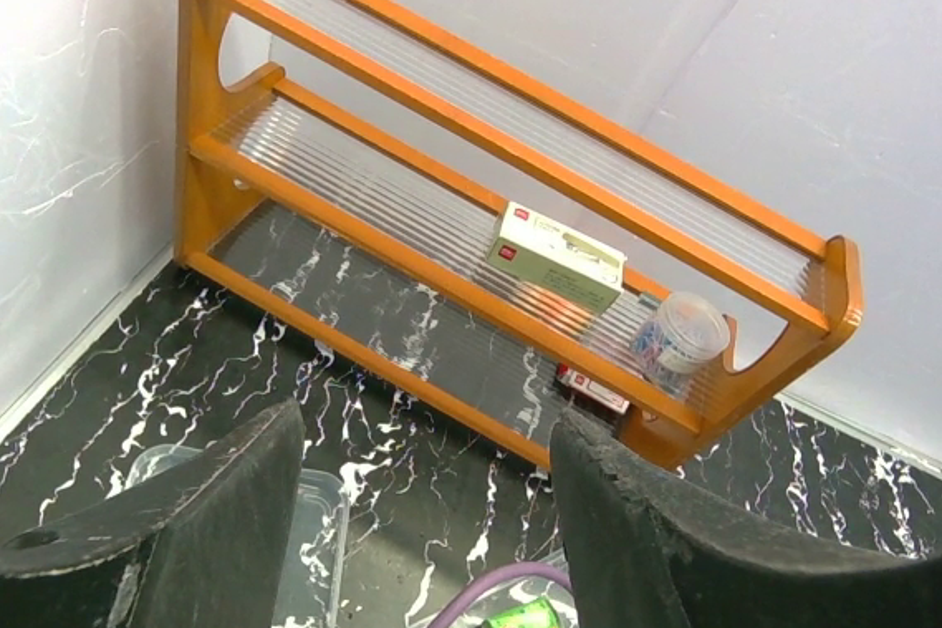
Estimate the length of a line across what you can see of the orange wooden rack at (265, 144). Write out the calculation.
Actual size ≈ 48.6 cm
Edge pixels: (180, 81), (773, 394)
Size in the image = √((773 − 180)² + (394 − 81)²) = 671 px
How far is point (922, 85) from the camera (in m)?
0.57
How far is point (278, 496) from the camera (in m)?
0.13
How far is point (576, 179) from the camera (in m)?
0.42
